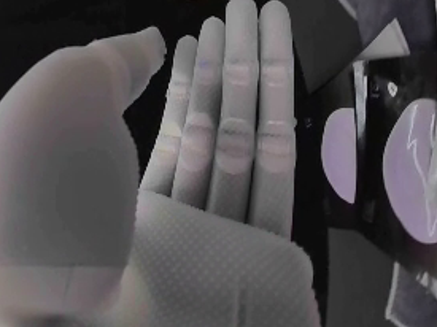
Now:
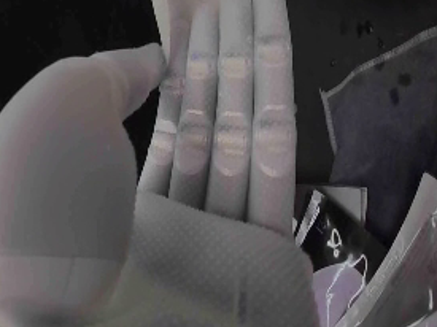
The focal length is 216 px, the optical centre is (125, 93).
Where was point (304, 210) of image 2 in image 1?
[352, 90]
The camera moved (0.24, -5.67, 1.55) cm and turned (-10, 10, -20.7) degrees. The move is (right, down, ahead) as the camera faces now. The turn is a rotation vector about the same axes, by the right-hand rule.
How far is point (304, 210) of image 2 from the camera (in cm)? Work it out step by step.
Match in image 1: (352, 90)
Lens distortion: too large to triangulate
Depth: about 18.0 cm
